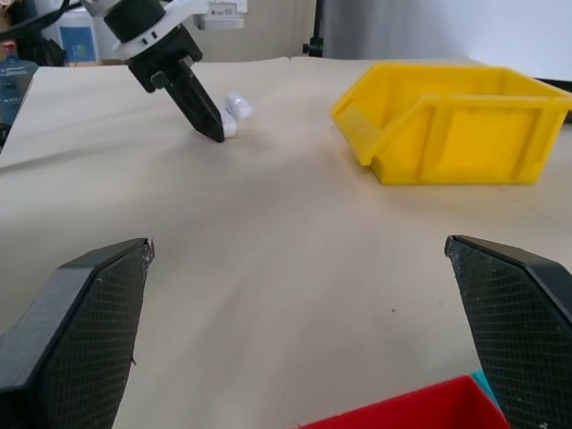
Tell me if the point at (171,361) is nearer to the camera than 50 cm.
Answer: Yes
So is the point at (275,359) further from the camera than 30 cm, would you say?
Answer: No
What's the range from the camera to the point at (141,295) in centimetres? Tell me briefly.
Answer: The distance between the lens and the point at (141,295) is 9.4 cm.
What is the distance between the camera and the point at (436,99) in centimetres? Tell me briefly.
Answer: The distance from the camera to the point at (436,99) is 32.1 cm.
